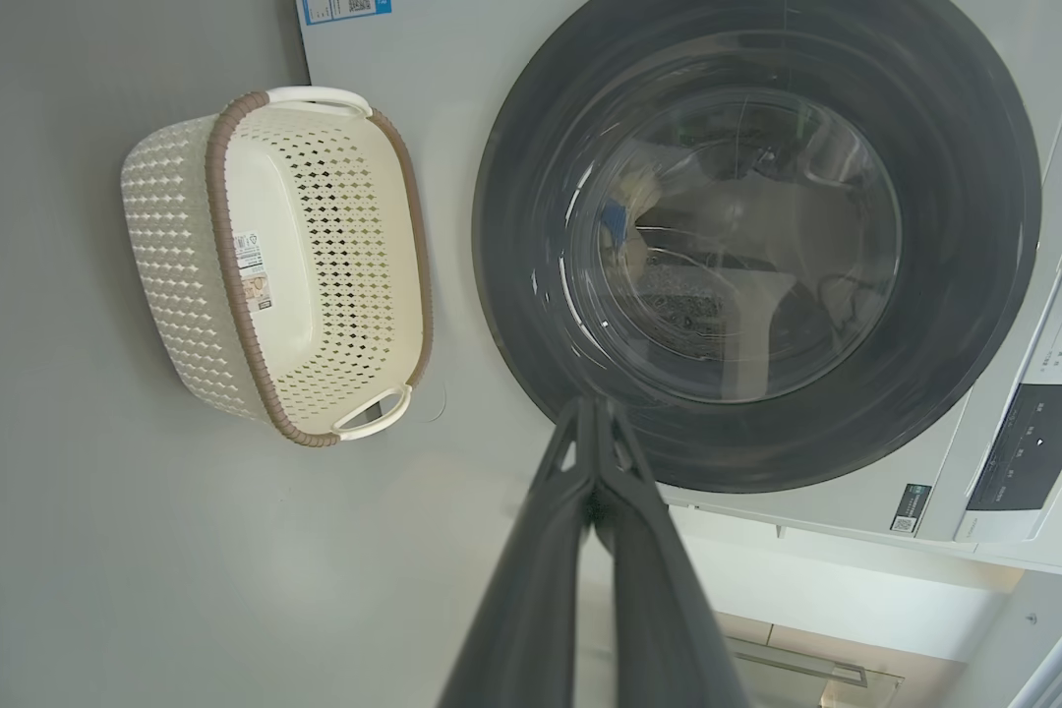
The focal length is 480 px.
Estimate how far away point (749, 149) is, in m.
0.44
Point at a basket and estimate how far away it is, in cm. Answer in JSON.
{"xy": [270, 185], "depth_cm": 49.3}
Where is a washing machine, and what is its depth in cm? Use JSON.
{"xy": [808, 214], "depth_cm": 44.6}
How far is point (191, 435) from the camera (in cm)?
44.8
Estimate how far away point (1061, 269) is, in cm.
38.2
